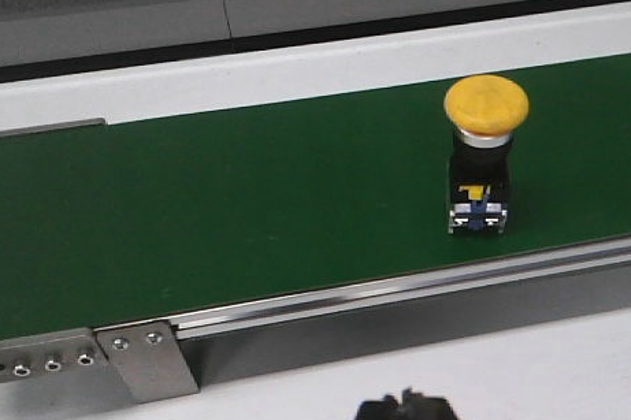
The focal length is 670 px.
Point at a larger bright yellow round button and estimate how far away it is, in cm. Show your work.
Position in the image: (485, 104)
Endpoints: (445, 104), (527, 104)
Apparent span = 527 - 445 = 82 px
True span: about 3.8 cm
Depth = focal length * true span / apparent span = 670 * 3.8 / 82 = 31.0 cm
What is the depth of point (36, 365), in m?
0.320
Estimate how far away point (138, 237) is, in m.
0.352
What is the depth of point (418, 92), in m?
0.425
